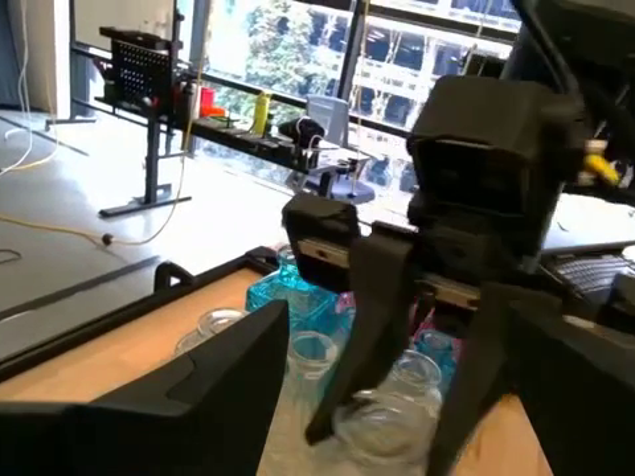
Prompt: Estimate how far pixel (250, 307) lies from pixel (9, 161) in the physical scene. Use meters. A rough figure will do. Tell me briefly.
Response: 3.82 meters or so.

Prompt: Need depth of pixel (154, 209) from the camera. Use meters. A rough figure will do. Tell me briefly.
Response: About 3.21 meters.

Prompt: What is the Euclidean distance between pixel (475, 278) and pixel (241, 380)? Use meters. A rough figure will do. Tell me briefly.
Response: approx 0.14 meters

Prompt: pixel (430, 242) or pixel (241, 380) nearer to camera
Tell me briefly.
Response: Closer: pixel (241, 380)

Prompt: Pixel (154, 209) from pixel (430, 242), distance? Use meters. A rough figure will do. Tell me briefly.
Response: About 3.27 meters, straight-line.

